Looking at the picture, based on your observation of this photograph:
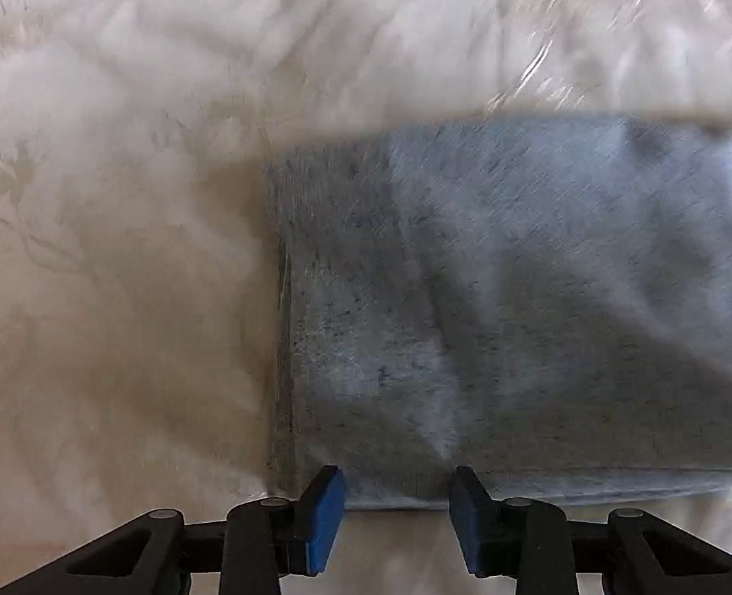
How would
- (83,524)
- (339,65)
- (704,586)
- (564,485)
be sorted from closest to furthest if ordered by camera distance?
(704,586), (564,485), (83,524), (339,65)

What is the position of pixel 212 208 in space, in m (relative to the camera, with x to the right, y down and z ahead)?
(-0.061, -0.036, 0.194)

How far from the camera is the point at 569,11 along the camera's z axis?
0.676ft

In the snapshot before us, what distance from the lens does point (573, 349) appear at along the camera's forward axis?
162 millimetres

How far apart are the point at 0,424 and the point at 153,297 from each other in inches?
3.79

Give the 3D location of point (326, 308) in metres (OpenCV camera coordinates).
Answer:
(-0.014, 0.004, 0.175)

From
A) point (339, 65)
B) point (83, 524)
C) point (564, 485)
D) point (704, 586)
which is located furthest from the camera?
point (339, 65)

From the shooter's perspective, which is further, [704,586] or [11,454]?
[11,454]

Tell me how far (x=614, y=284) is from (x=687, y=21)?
17.4 centimetres

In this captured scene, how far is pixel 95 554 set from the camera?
0.073 m

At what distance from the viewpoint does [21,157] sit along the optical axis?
0.683 feet

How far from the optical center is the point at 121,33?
0.226 m

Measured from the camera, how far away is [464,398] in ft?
0.532

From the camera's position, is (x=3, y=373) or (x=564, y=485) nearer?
(x=564, y=485)

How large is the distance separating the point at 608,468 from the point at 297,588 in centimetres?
11.7

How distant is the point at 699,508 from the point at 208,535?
168 millimetres

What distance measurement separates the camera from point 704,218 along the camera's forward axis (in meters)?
0.167

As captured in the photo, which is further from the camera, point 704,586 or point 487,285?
point 487,285

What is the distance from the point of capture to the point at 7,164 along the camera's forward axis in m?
0.207

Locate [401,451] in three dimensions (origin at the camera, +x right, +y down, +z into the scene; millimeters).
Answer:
(11, 49, 157)

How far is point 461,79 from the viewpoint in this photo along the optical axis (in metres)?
0.200

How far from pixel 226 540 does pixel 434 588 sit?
103mm

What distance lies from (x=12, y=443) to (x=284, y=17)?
0.231m
